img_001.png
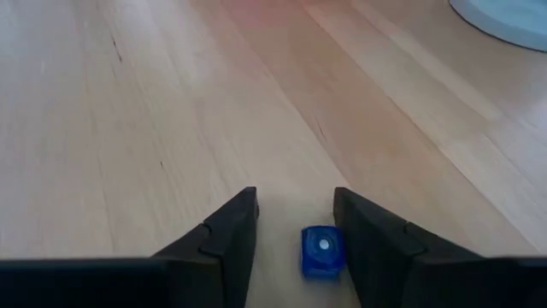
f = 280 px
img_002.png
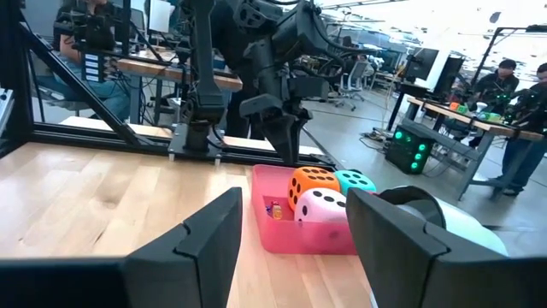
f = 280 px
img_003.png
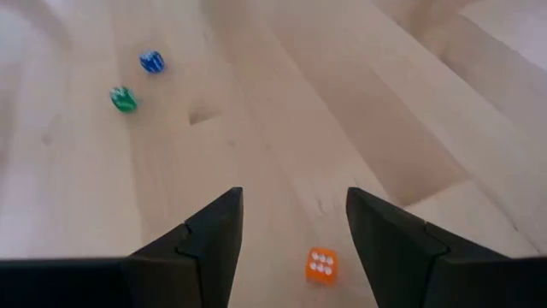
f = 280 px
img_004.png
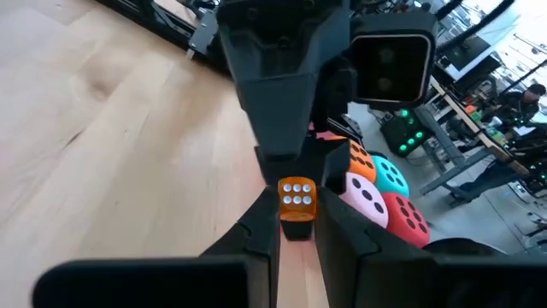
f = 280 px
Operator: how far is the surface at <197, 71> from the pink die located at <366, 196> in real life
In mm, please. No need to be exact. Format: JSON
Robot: {"estimate_mm": 344}
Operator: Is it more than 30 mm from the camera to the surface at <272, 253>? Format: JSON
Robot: {"estimate": true}
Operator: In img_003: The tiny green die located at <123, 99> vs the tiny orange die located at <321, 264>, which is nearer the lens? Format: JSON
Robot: {"estimate": "tiny orange die"}
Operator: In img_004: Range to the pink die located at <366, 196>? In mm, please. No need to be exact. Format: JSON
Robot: {"estimate_mm": 370}
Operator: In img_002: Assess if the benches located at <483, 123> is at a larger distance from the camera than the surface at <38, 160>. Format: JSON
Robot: {"estimate": true}
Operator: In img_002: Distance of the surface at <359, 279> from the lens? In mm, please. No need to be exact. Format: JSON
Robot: {"estimate_mm": 419}
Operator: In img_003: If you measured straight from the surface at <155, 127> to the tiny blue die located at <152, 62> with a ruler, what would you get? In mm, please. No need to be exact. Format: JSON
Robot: {"estimate_mm": 64}
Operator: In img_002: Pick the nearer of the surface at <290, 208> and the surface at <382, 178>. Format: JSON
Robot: {"estimate": "surface at <290, 208>"}
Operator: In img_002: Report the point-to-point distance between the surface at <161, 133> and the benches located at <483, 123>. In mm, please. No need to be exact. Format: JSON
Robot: {"estimate_mm": 3141}
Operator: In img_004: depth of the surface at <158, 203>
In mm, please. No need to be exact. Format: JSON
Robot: {"estimate_mm": 285}
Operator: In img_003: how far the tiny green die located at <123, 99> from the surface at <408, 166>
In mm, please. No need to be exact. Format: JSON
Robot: {"estimate_mm": 208}
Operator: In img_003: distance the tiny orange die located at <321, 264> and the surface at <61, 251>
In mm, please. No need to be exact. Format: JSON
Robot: {"estimate_mm": 155}
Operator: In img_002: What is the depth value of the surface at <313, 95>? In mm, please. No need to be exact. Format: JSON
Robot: {"estimate_mm": 442}
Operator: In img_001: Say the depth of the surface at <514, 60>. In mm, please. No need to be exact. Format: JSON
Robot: {"estimate_mm": 153}
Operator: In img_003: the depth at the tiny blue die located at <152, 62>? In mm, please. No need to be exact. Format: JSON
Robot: {"estimate_mm": 234}
